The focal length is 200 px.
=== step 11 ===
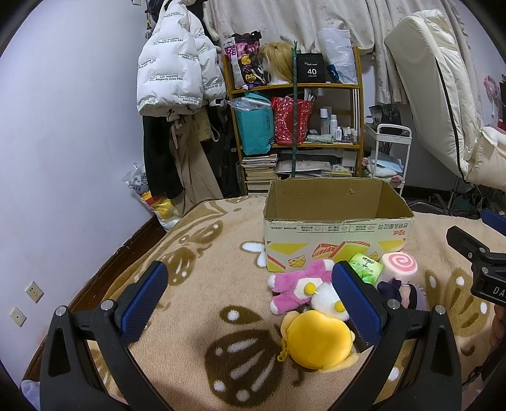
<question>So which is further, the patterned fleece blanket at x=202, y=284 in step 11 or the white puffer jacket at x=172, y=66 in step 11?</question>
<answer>The white puffer jacket</answer>
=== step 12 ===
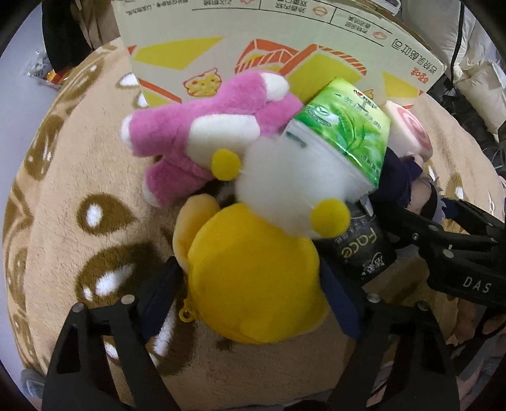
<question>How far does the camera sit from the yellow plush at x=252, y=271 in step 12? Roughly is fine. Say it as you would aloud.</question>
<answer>Eighty-seven millimetres</answer>
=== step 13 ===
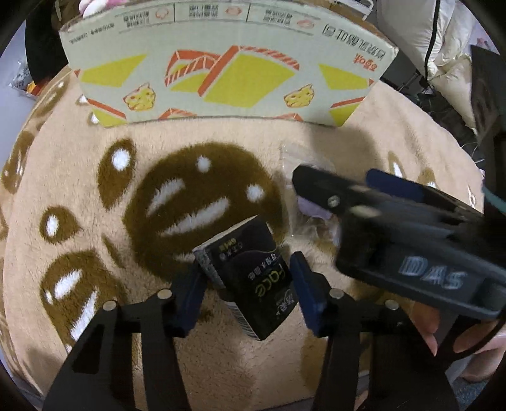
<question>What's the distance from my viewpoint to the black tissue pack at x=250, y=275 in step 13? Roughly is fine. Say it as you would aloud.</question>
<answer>One hundred millimetres</answer>
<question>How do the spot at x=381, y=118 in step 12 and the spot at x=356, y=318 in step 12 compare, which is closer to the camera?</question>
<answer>The spot at x=356, y=318 in step 12</answer>
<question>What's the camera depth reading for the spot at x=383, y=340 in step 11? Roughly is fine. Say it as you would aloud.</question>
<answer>Forty-three millimetres</answer>
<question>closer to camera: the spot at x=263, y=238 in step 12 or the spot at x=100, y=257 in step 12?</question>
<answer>The spot at x=263, y=238 in step 12</answer>
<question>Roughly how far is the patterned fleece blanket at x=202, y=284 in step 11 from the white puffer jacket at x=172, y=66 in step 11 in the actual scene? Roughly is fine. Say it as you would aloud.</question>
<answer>Seven hundred eighty millimetres</answer>
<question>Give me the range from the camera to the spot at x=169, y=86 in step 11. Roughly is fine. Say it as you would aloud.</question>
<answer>Five hundred ninety-six millimetres</answer>
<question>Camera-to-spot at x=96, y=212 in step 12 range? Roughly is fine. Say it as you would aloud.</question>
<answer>One hundred eighteen millimetres</answer>
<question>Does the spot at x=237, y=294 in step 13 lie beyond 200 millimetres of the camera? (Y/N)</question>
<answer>N</answer>
